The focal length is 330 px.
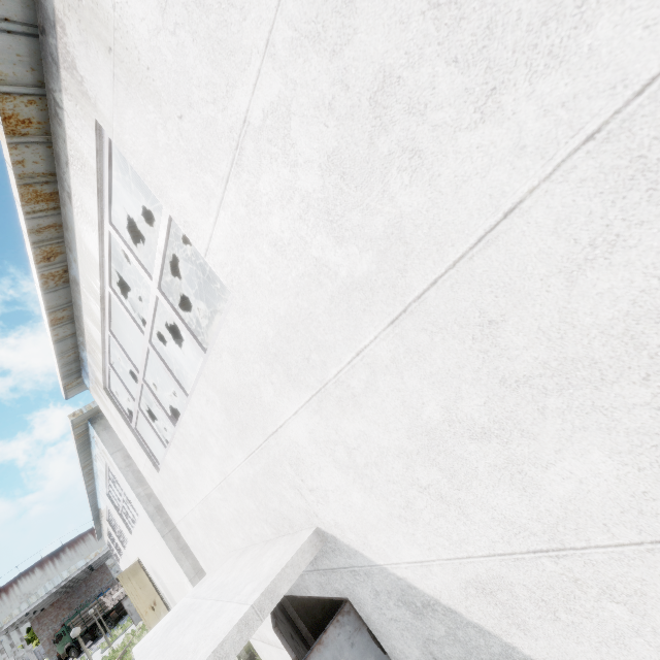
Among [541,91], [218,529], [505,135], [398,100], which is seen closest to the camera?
[541,91]

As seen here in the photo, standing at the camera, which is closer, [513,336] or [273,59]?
[513,336]

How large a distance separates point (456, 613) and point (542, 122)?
2843 mm

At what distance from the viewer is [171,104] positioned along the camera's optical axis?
2.17 meters

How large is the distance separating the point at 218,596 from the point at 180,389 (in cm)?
225

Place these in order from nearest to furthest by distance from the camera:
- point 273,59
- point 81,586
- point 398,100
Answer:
point 398,100 < point 273,59 < point 81,586

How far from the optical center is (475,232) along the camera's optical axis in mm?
1298

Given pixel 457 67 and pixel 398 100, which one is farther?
pixel 398 100

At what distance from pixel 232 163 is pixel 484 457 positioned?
217 cm

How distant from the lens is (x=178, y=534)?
9258 millimetres

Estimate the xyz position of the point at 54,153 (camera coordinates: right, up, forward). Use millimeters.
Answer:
(-3145, 2016, 3762)

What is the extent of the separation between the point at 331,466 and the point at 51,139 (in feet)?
15.0

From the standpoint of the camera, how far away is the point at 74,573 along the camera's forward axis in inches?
1624

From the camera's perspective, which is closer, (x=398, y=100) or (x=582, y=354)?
(x=582, y=354)

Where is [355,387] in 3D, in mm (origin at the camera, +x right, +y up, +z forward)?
(157, -356, 2051)

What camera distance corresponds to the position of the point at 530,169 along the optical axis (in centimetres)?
112

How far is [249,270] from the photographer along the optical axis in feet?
7.52

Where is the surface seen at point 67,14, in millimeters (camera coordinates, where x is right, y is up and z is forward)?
(-2030, 2437, 2553)

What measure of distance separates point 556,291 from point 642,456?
0.69 metres

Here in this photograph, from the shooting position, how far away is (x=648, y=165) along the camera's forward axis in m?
0.95

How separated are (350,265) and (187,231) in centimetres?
157

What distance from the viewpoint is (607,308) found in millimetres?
1126

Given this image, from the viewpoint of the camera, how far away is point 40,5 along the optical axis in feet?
9.04
